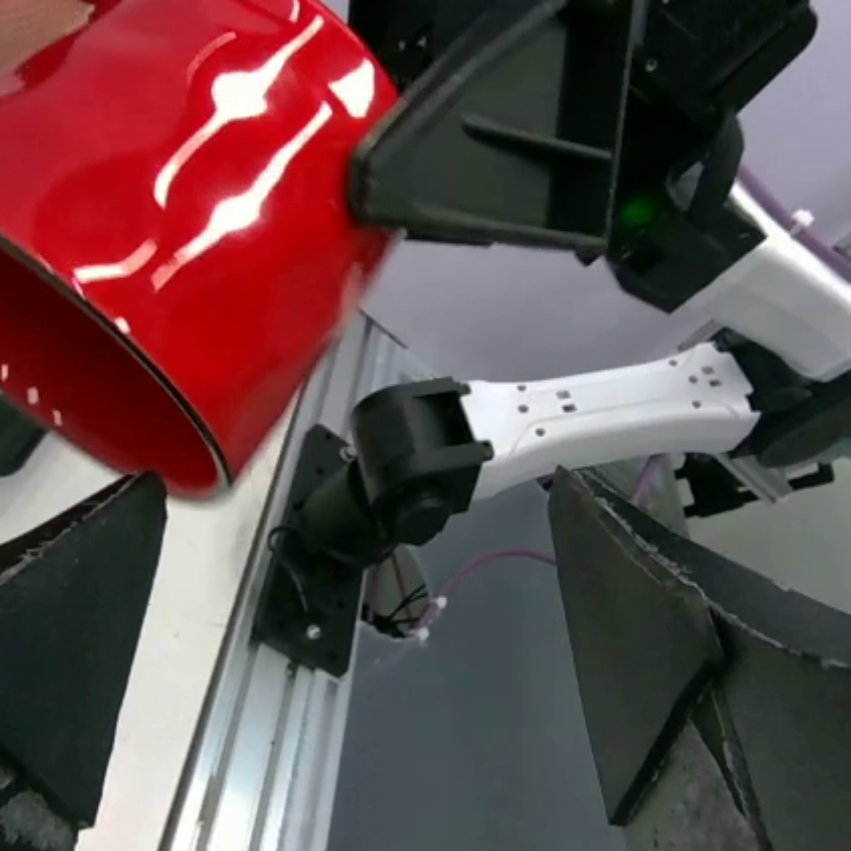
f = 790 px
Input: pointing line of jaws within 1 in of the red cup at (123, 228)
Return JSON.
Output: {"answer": false}
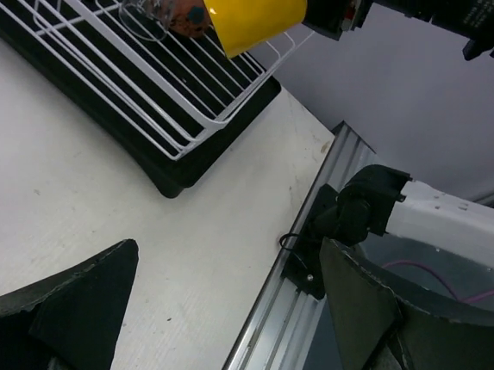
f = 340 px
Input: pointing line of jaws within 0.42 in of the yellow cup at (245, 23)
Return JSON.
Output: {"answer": false}
